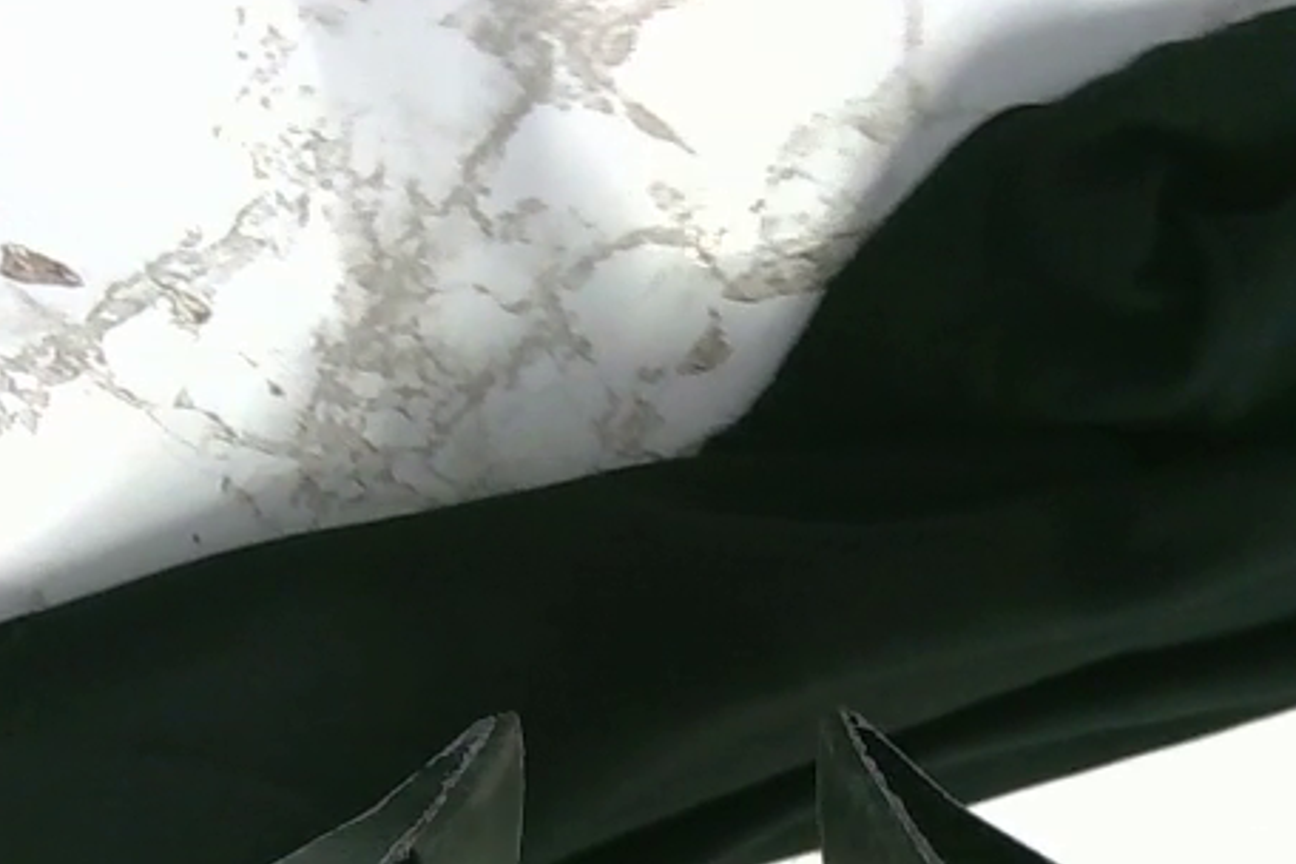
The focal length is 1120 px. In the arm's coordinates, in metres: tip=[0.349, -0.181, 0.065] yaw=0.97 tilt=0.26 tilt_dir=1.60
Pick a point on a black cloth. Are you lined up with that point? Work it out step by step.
Black cloth: pixel (1163, 439)
Spot straight below the gripper: (632, 612)
Gap right in the image ≈ 0.077 m
Gap up in the image ≈ 0.025 m
Image right, in the arm's axes = (cos(yaw), sin(yaw)) = (cos(0.97), sin(0.97)) = (0.565, 0.825)
Image up, in the arm's axes = (-sin(yaw), cos(yaw)) = (-0.825, 0.565)
Move = gap right × image right + gap up × image up = 0.077 × (0.565, 0.825) + 0.025 × (-0.825, 0.565) = (0.023, 0.078) m
Target = tip + move = (0.349, -0.181) + (0.023, 0.078) = (0.372, -0.103) m
Length of the move = √(0.023² + 0.078²) = 0.081 m
Lined up (within 0.02 m)? 0.081 ≥ 0.02, so no
